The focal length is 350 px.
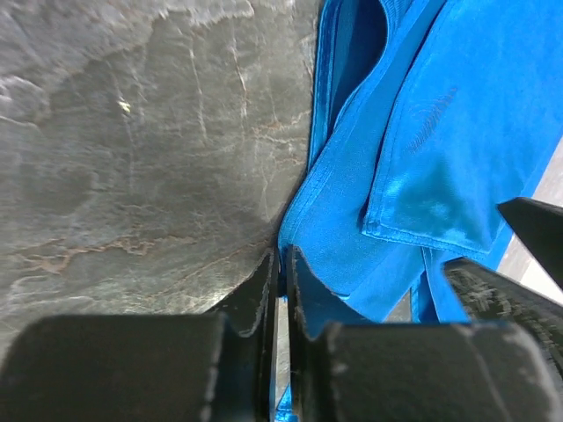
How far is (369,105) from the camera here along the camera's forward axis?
0.478 feet

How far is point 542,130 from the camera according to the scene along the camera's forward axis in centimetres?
23.6

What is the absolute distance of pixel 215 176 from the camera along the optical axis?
117 millimetres

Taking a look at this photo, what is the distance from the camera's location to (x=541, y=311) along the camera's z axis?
11.7cm

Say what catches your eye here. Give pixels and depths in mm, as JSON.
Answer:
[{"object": "napkin", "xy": [440, 132], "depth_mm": 176}]

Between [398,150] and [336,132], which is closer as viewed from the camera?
[336,132]

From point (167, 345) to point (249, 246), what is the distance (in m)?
0.110

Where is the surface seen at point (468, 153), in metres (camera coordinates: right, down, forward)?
(0.104, -0.034, 0.195)

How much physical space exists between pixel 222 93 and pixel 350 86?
0.181 ft

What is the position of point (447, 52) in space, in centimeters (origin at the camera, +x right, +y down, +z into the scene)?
(7.6, -7.5, 16.0)

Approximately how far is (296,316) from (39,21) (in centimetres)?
8.6

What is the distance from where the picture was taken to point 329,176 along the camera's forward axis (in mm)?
148

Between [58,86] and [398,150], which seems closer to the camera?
[58,86]

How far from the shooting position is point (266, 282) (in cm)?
10.3

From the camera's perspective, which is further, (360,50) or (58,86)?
(360,50)

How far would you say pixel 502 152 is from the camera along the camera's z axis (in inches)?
8.51

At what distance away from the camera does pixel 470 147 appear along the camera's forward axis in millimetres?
195
